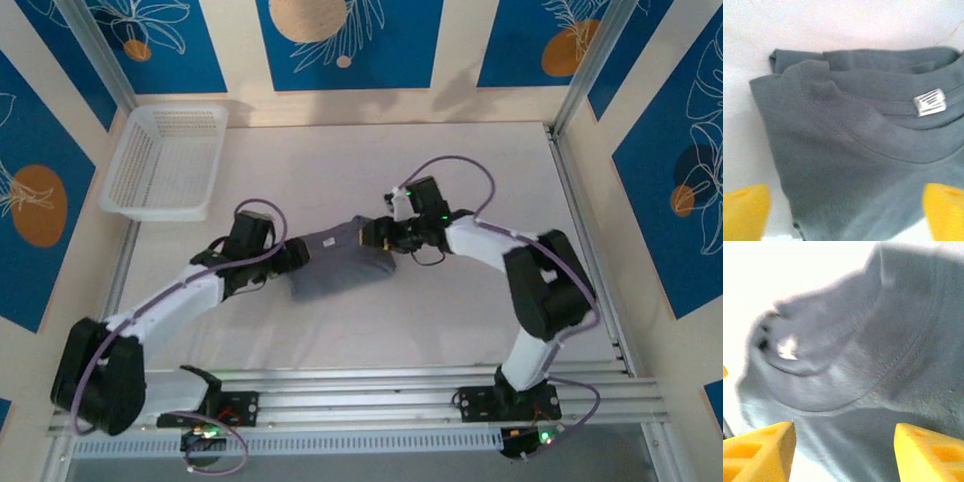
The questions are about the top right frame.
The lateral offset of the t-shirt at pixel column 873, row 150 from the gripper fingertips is 0.02 m right.
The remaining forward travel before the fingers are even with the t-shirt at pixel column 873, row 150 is 0.05 m.
